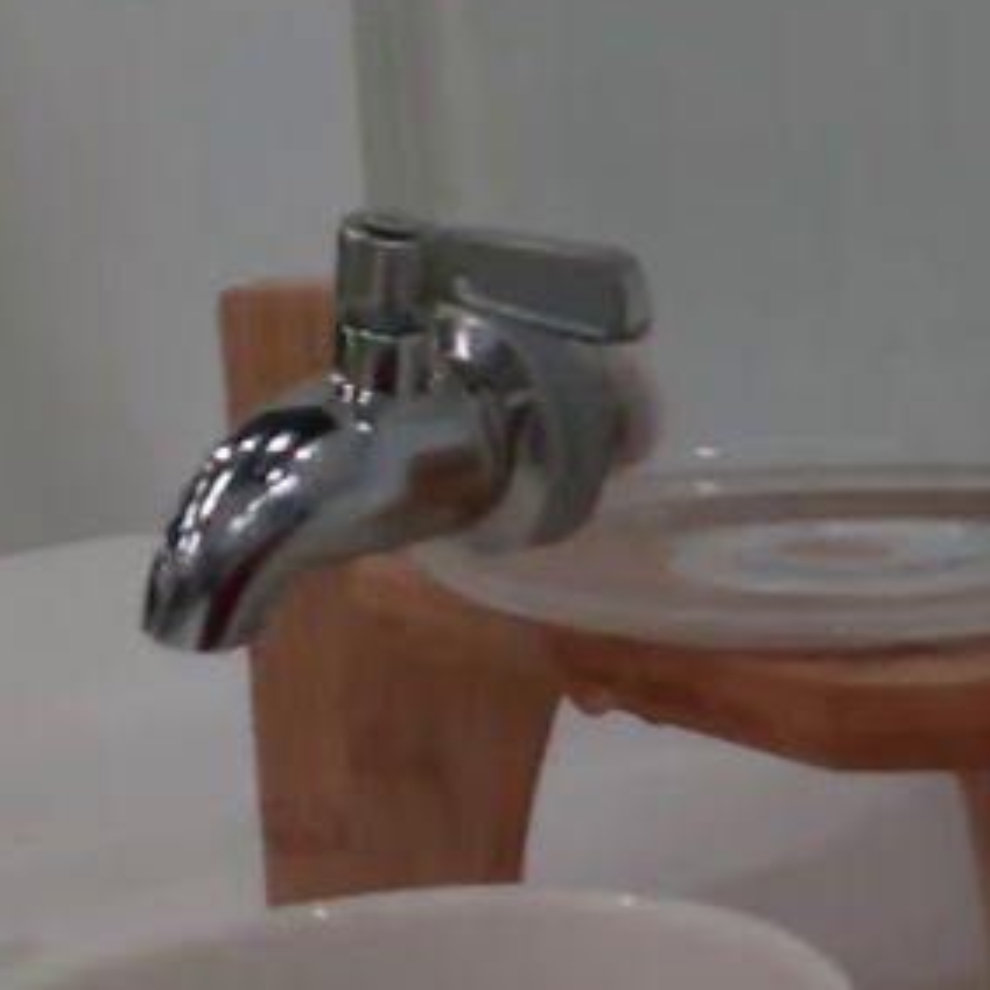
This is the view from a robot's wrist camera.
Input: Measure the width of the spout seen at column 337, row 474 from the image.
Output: 2.2cm
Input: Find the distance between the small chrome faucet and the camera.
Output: 28.7cm
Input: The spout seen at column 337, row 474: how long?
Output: 4.7cm
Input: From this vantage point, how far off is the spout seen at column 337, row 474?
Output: 27.6cm
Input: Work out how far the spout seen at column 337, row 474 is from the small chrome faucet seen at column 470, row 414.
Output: 2.0cm
